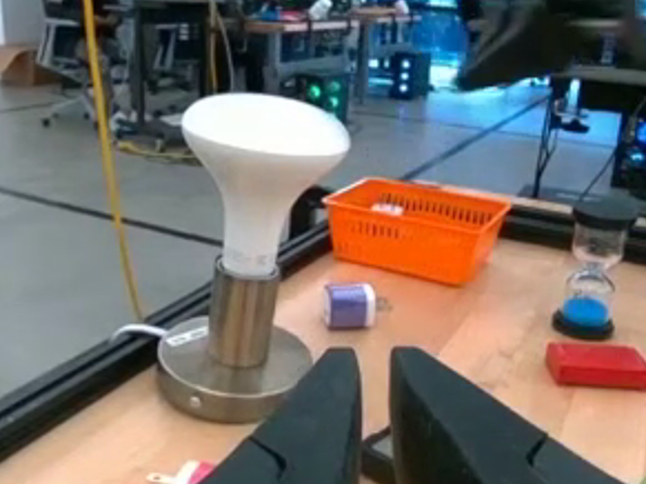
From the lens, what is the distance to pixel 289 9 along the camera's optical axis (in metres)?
4.323

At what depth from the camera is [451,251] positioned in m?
0.618

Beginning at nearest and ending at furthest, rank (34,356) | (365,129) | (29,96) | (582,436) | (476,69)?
(582,436), (476,69), (34,356), (365,129), (29,96)

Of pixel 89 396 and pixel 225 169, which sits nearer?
pixel 225 169

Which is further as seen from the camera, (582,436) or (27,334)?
(27,334)

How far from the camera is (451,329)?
1.812ft

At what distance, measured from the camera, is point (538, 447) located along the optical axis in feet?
0.239

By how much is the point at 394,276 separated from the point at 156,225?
2.561m

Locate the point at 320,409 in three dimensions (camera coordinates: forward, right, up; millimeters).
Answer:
(82, 0, -19)

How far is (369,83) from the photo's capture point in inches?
204.46

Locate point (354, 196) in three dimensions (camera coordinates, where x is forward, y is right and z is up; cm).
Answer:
(71.2, 3.0, 4.5)

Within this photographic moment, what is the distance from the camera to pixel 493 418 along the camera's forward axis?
0.080 metres

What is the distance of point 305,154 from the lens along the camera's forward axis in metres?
0.380

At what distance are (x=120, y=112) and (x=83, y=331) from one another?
2700 mm

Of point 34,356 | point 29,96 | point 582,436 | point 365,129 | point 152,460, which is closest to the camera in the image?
point 152,460

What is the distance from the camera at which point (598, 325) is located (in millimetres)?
550

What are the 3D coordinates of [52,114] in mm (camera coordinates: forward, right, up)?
(4923, -1874, 883)

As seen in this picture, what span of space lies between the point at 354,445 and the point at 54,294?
8.092 ft

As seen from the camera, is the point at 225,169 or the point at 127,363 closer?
the point at 225,169

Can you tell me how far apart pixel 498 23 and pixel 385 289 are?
0.232 m

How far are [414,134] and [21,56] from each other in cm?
332.4

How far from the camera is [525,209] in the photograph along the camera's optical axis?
0.798 meters

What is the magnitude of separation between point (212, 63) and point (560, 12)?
386.8 cm
